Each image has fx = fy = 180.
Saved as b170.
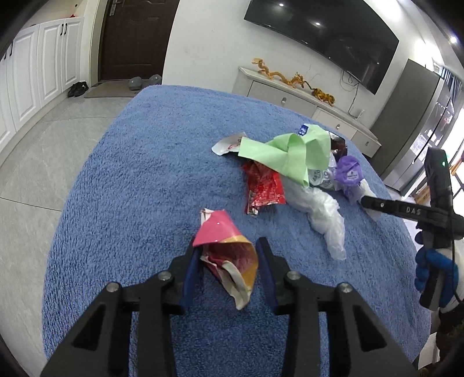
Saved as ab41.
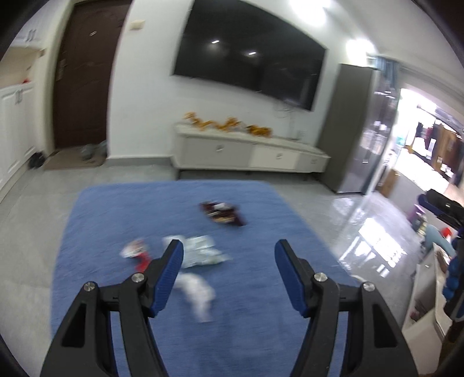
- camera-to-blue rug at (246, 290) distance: 266 mm
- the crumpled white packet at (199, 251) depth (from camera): 274 mm
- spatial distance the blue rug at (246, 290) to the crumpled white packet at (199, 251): 102 mm
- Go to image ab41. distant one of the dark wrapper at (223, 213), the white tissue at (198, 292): the dark wrapper
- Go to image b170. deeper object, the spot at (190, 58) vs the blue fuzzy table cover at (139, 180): the spot at (190, 58)
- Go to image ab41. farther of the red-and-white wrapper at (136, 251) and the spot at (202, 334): the red-and-white wrapper at (136, 251)
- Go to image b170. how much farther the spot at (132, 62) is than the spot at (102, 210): 1190 mm
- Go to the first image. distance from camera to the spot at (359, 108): 1453 mm
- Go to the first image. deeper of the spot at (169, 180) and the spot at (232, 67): the spot at (232, 67)
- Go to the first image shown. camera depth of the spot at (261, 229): 161 mm
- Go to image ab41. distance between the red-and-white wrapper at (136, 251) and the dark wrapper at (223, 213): 196 mm
